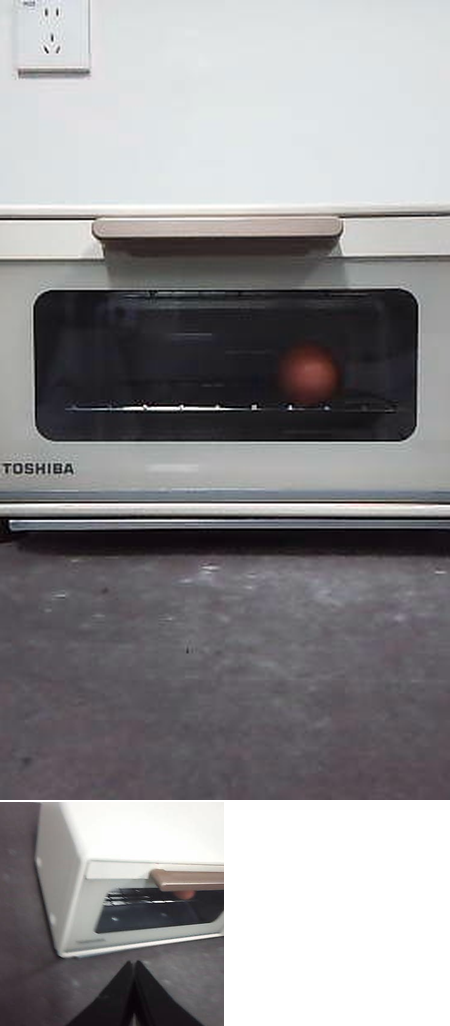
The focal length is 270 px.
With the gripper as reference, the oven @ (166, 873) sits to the right.
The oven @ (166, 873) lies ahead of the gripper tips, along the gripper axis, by 199mm.
